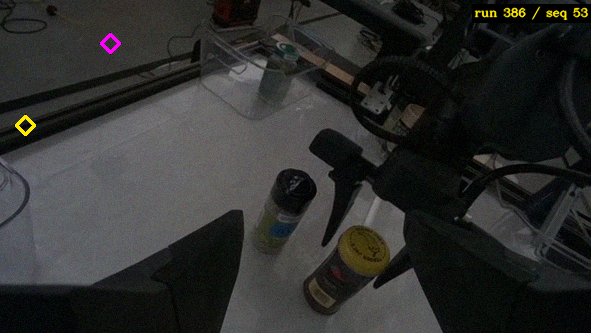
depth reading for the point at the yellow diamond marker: 13.7 inches
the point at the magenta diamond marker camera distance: 84.0 inches
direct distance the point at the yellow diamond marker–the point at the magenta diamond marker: 87.9 inches
